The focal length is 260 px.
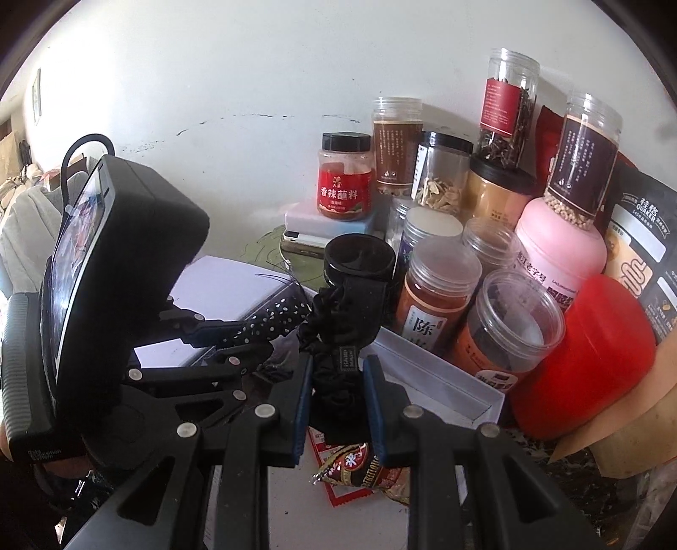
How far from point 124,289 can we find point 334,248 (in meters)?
0.223

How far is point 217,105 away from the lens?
1.042 ft

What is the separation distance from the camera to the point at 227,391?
0.372 feet

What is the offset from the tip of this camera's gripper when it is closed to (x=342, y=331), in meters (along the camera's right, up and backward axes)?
(0.003, 0.017, -0.001)

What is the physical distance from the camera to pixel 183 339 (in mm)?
148

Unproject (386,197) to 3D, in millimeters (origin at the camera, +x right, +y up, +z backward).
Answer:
(63, 117, -301)

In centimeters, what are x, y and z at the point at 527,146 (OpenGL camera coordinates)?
(21.1, 16.1, -19.3)

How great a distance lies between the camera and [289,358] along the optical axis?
222 millimetres

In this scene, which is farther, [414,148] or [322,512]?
[414,148]

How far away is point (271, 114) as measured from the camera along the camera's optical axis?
311mm

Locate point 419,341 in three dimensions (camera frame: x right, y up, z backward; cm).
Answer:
(7.4, -4.3, -22.1)

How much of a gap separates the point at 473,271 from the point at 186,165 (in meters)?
0.528

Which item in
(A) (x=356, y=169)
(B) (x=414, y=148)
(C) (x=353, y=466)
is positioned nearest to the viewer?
(C) (x=353, y=466)

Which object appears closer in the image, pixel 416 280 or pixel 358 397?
pixel 358 397

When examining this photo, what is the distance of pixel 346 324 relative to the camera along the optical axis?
131mm

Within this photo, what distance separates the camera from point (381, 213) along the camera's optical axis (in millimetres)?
322

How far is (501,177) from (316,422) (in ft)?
0.897

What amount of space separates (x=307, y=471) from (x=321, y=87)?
1.396ft

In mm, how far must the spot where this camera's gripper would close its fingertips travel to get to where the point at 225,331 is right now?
89

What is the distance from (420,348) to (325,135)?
0.256 m

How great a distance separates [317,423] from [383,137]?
10.87 inches

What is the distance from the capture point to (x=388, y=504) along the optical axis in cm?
15.2

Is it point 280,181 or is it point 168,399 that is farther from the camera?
point 280,181

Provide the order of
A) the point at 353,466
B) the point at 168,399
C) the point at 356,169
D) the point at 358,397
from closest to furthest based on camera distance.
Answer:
the point at 168,399 → the point at 358,397 → the point at 353,466 → the point at 356,169

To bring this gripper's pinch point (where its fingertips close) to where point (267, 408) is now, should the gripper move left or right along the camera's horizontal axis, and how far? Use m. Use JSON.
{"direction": "left", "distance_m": 0.023}

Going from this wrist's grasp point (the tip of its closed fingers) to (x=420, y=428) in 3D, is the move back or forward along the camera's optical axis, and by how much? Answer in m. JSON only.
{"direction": "back", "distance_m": 0.062}

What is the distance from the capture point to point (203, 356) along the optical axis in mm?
189
